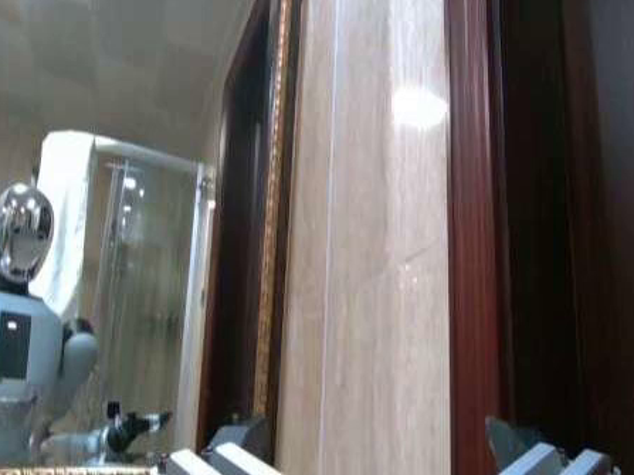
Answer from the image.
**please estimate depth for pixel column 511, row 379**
41.9 centimetres

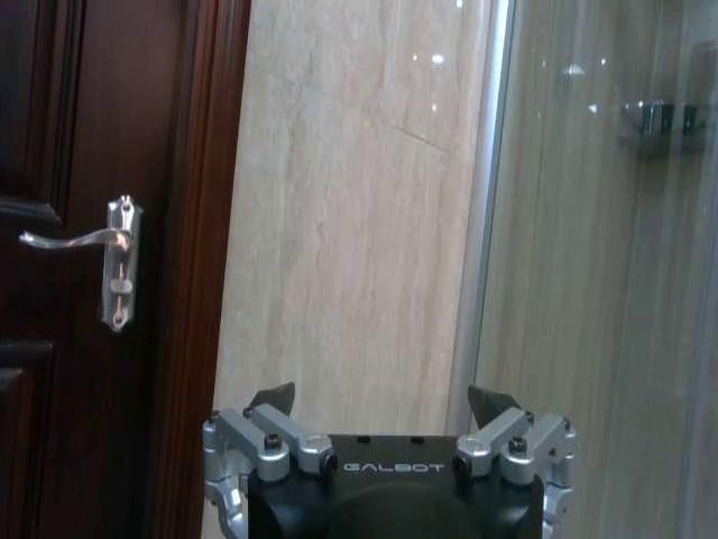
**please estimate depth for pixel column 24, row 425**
48.4 centimetres

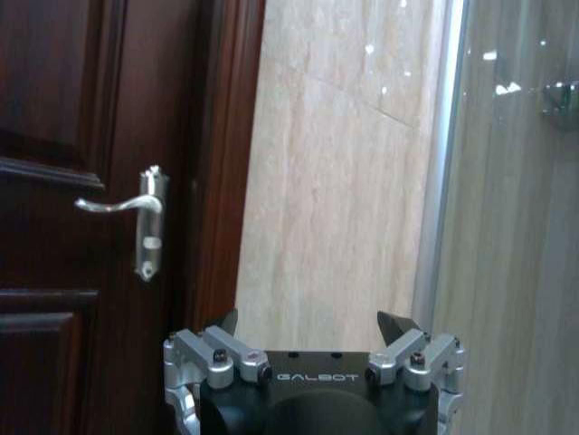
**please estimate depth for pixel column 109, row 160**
46.8 centimetres

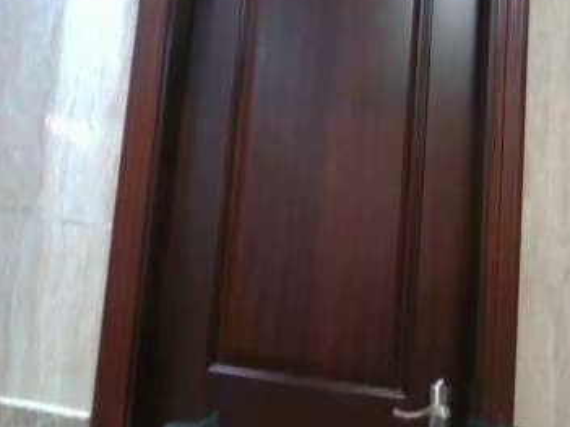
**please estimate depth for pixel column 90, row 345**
106.4 centimetres

